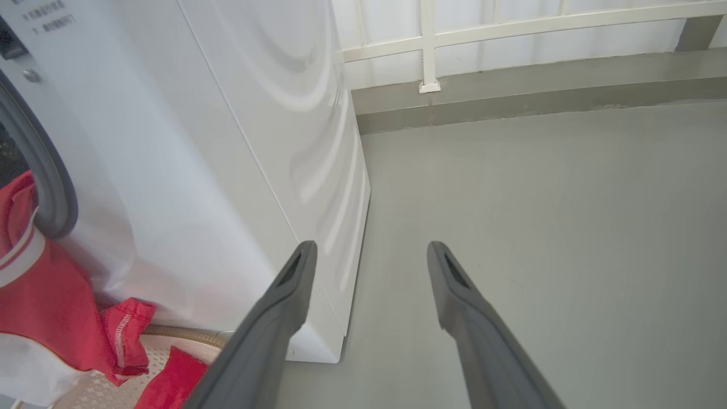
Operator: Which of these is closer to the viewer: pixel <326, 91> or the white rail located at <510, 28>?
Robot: Pixel <326, 91>
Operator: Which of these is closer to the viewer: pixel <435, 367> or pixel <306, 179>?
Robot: Pixel <306, 179>
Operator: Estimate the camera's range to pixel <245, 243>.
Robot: 23.0 cm
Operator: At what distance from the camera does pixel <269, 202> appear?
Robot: 25.5 cm
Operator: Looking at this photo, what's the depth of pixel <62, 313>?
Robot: 28.9 cm
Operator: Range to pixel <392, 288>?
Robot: 52.1 cm
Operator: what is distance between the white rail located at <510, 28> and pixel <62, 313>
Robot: 118.9 cm
